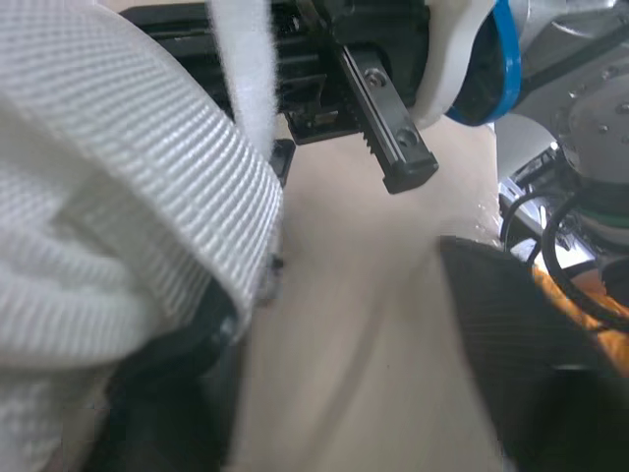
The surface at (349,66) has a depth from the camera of 10.5 cm.
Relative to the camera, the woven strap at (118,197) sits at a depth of 6.7 cm.
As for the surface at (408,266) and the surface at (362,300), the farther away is the surface at (408,266).
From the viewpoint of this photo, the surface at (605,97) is 16.7 cm away.
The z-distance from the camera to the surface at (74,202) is 6.7 cm.
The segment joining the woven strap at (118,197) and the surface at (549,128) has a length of 20.2 cm.
